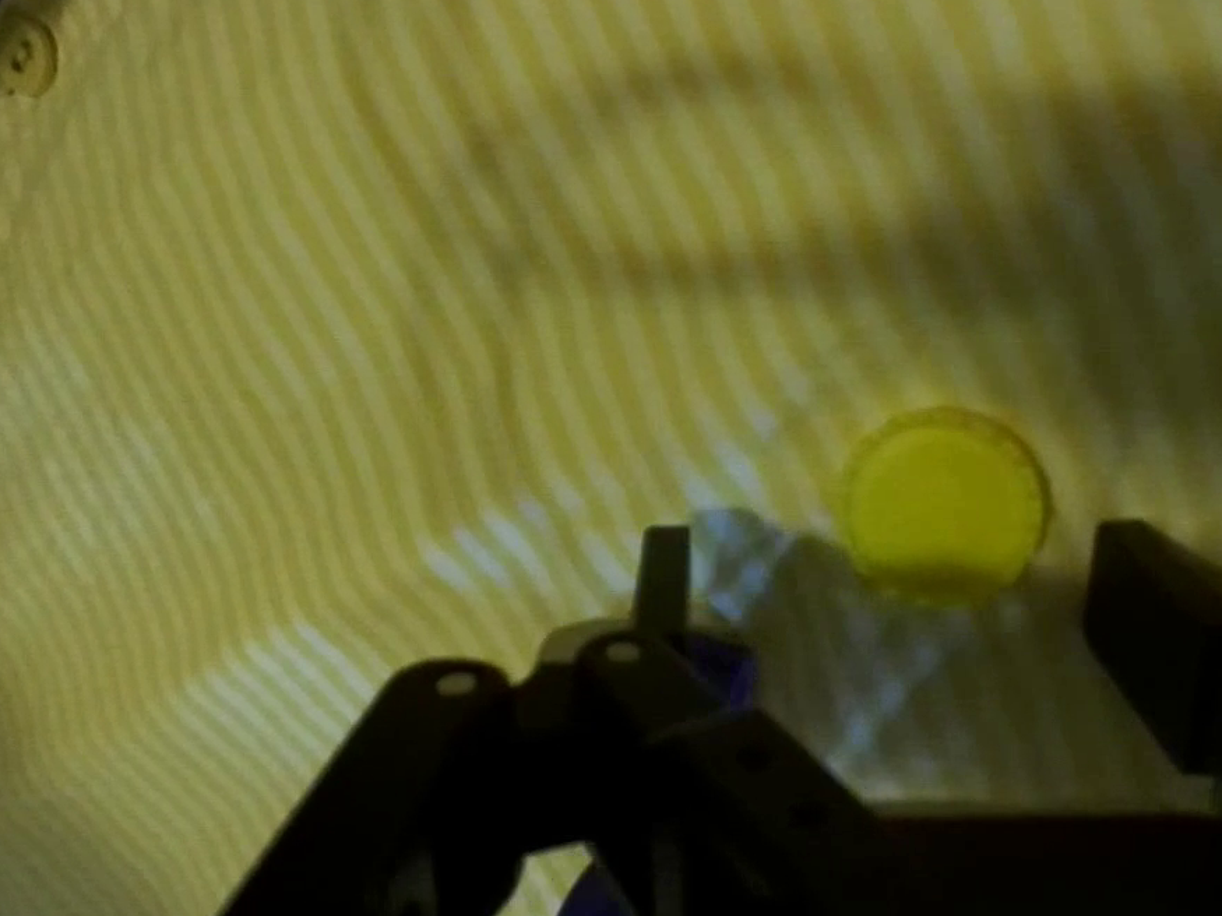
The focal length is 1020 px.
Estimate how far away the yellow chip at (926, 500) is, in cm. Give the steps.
Real size: about 3.1 cm
Edge pixels: (842, 486), (1044, 522)
Size in the image = sqrt((1044 - 842)^2 + (522 - 486)^2) = 205 px
Distance from the camera = focal length * real size / size in the image = 1020 * 3.1 / 205 = 15.4 cm
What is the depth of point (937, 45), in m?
0.146
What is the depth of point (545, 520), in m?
0.190
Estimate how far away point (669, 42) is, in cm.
16.3
